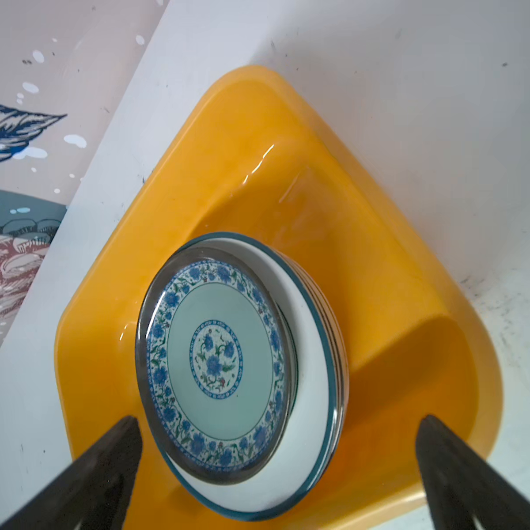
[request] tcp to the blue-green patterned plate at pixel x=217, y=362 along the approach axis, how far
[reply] Looks like 4.1 inches.
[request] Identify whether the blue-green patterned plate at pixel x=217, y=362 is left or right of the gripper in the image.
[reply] Left, as far as I can tell.
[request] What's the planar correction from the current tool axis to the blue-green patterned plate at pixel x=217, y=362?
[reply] Shift 1.9 inches left and 2.9 inches down.
